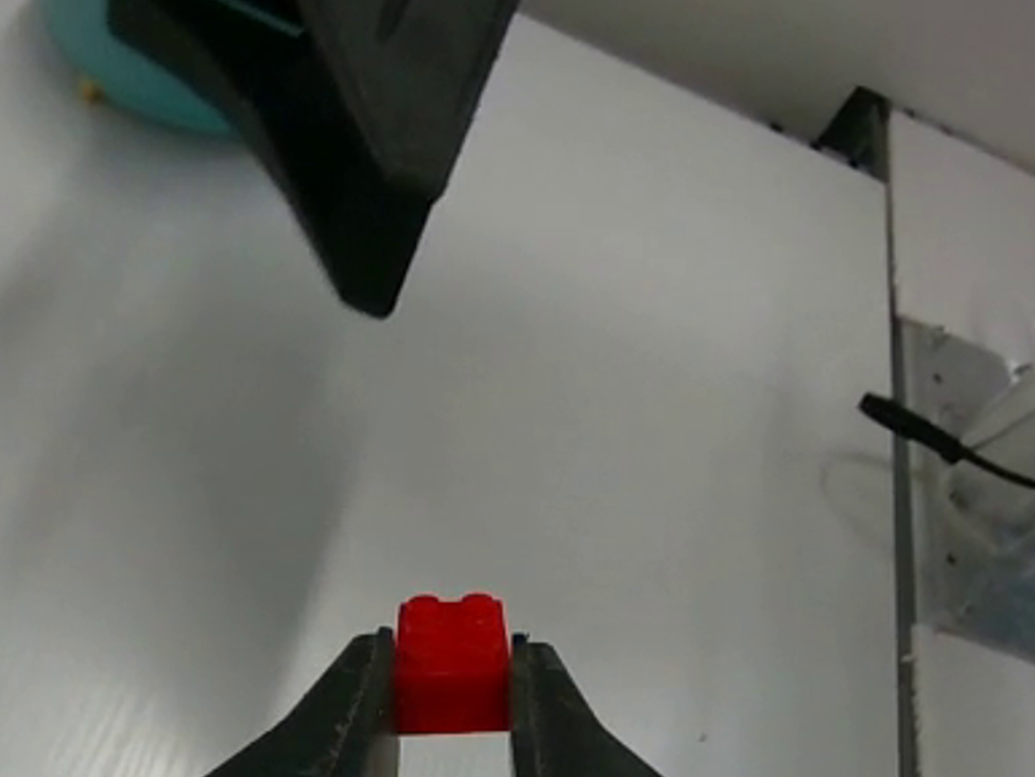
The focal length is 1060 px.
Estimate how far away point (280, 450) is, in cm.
42.3
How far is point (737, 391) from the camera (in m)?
0.53
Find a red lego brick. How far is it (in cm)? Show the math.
Pixel: (450, 654)
Edge pixels: (393, 665), (509, 665)
Size in pixels = 509 − 393 = 116 px
Real size ≈ 1.5 cm
Distance from the camera = focal length × real size ÷ size in pixels = 1060 × 1.5 ÷ 116 = 13.7 cm
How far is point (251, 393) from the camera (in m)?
0.43
